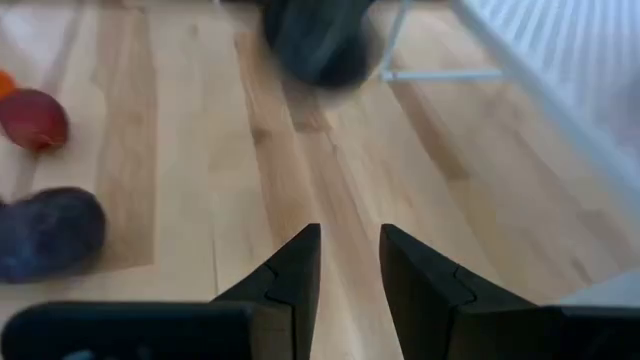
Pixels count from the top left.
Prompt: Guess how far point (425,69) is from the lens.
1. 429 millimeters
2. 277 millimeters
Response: 1. 429 millimeters

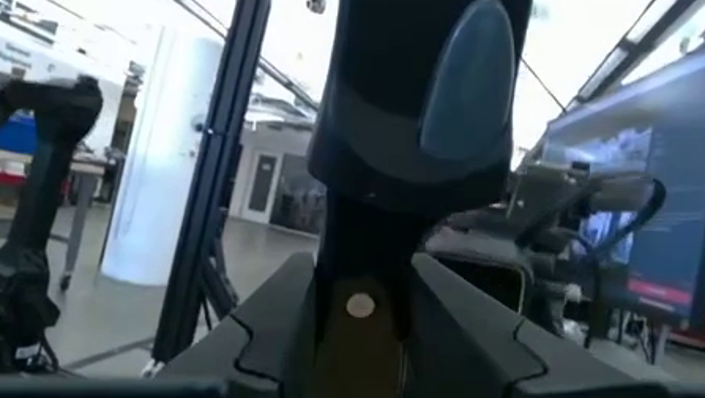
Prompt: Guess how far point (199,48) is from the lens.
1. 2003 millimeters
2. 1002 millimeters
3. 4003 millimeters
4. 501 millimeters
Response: 3. 4003 millimeters

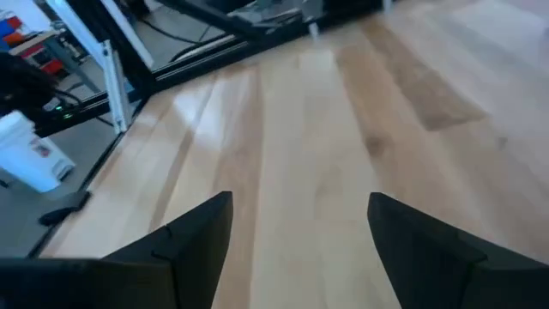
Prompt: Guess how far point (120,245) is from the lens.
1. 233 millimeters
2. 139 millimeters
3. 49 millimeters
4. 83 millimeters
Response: 1. 233 millimeters

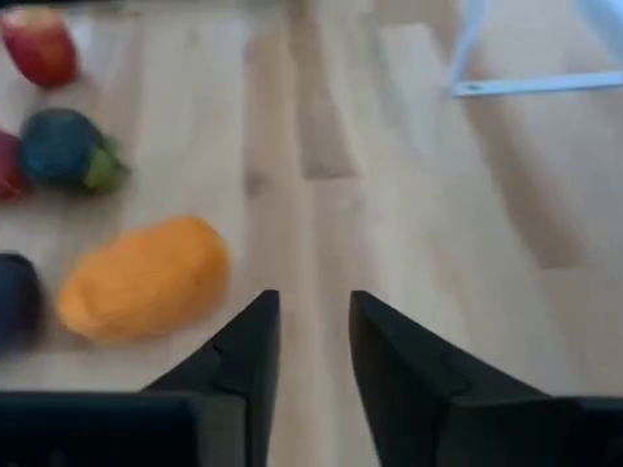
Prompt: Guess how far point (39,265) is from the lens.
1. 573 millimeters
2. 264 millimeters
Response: 2. 264 millimeters

